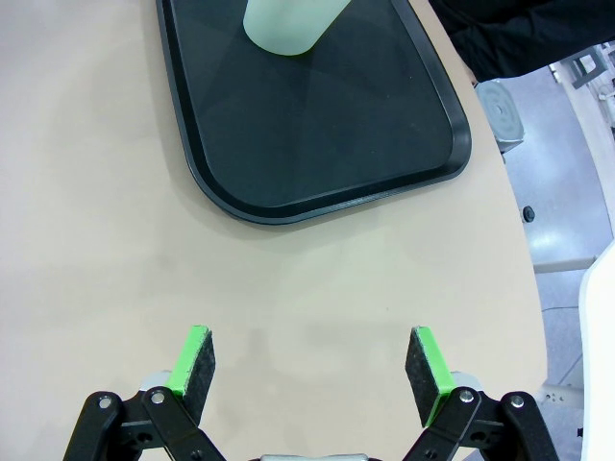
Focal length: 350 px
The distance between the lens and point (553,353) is 141.0cm.
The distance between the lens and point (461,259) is 29.8cm.
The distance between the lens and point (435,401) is 9.1cm.
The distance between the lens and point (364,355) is 25.4cm.
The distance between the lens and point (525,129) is 157.3cm.
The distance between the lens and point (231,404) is 21.8cm.
